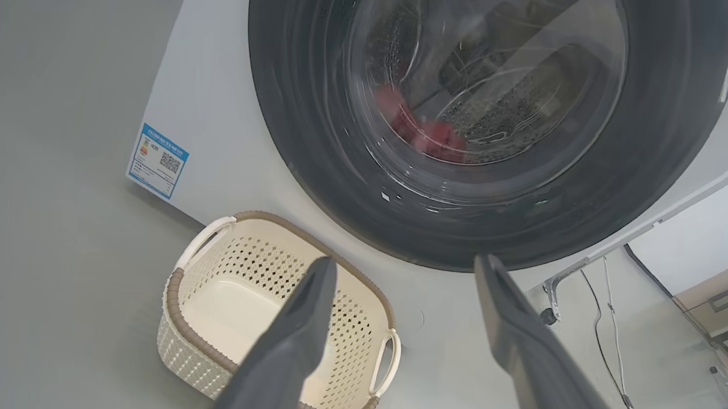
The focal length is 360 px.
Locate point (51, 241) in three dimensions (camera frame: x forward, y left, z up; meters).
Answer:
(0.439, 0.367, -0.044)

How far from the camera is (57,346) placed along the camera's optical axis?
0.382m

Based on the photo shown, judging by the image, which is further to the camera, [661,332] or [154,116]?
[661,332]

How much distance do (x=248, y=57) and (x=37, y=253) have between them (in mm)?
330

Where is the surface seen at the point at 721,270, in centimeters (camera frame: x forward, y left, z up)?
(254.4, -294.7, -54.5)

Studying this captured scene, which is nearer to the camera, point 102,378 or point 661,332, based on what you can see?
point 102,378

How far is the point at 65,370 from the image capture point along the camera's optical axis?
0.374 meters

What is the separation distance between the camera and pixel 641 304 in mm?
2014

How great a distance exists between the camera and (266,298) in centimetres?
54.3

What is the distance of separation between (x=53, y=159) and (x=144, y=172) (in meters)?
0.125

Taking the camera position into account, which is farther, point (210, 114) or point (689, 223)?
point (689, 223)

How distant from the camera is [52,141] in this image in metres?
0.517

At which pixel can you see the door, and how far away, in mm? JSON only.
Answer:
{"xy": [297, 131], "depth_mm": 386}

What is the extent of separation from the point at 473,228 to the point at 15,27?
78.5cm

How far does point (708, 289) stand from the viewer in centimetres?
267.1

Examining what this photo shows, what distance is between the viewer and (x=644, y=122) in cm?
31.1

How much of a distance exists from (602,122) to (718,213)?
308.3 centimetres

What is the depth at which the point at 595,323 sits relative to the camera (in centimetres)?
138.3
